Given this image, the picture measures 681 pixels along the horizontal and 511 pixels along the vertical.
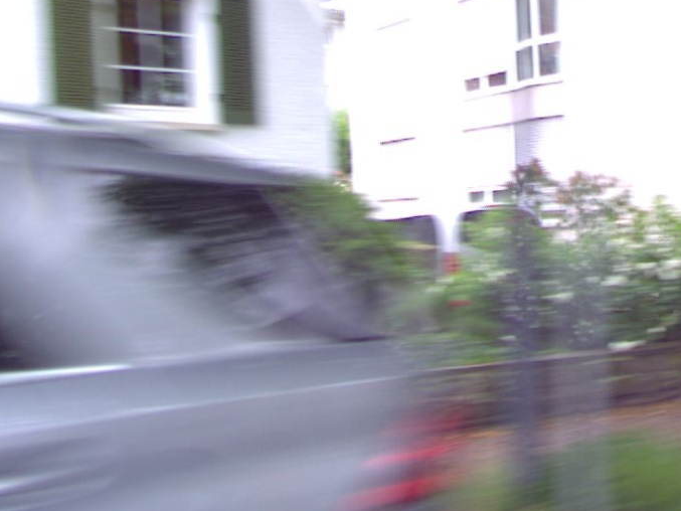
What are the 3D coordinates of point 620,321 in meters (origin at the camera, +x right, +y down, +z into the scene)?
(2.50, 0.57, 8.64)

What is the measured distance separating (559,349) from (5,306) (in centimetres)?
695

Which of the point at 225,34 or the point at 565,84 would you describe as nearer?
the point at 225,34

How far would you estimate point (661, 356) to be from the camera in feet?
27.7

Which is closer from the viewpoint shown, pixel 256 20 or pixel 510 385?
pixel 510 385

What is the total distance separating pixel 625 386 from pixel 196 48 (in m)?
5.39

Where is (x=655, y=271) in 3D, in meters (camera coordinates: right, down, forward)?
(2.80, 0.14, 8.53)

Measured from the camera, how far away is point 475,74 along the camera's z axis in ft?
70.6

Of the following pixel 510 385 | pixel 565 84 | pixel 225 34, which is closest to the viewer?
pixel 510 385

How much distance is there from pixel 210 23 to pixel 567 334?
467cm

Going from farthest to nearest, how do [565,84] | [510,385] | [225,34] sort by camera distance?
1. [565,84]
2. [225,34]
3. [510,385]

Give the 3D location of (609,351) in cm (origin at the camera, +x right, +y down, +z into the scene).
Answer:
(226, 78, 817)

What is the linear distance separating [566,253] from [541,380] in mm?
2723

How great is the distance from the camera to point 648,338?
8532 mm

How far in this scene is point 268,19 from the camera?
34.9 ft

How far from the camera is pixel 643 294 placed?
9137mm

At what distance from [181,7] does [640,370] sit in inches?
229

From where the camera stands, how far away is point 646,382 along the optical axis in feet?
27.3

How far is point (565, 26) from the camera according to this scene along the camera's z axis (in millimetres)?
18309

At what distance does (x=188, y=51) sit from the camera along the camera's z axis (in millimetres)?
10610

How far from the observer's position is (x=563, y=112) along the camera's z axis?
18.6 metres

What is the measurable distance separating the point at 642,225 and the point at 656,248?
56.1 inches
